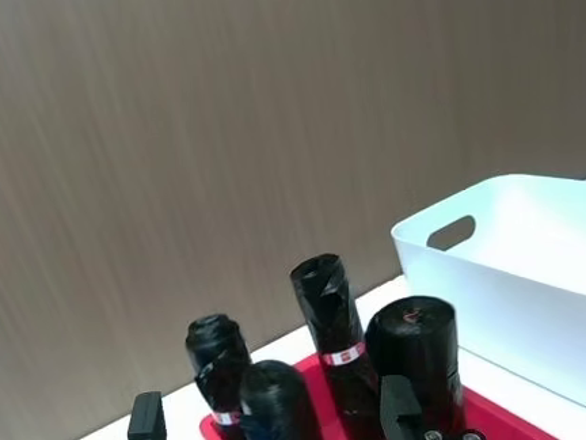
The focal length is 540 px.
Point (217,198): less than 100 centimetres from camera?
=> Yes
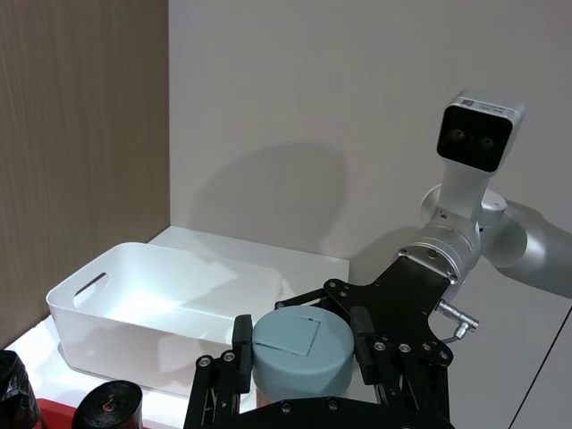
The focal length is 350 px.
Point (205,272): less than 39 centimetres from camera?
=> No
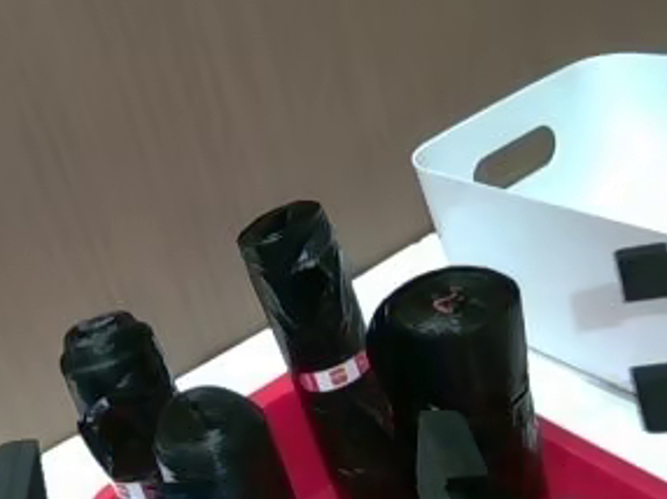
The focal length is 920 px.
Point (628,411): less than 20 centimetres from camera?
=> No
